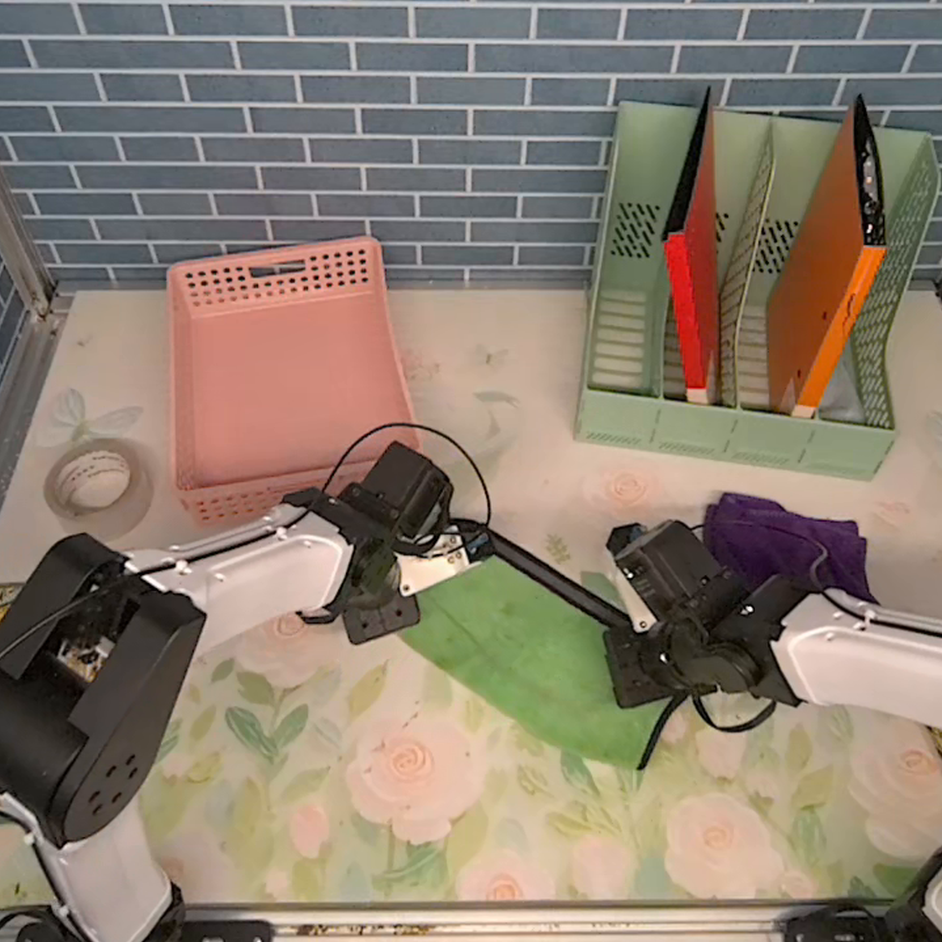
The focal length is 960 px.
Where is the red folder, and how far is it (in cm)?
(693, 218), 87.4 cm
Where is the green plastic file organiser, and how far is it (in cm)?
(760, 271), 117.9 cm
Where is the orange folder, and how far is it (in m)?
(828, 282), 0.864 m
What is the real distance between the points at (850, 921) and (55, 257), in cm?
112.0
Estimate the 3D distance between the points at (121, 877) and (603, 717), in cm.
42.3
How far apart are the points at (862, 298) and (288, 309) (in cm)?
66.5
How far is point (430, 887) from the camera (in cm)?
79.4
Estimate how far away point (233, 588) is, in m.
0.553
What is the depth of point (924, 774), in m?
0.855
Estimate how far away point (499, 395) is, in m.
1.124
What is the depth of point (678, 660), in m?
0.756
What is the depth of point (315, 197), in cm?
116.7
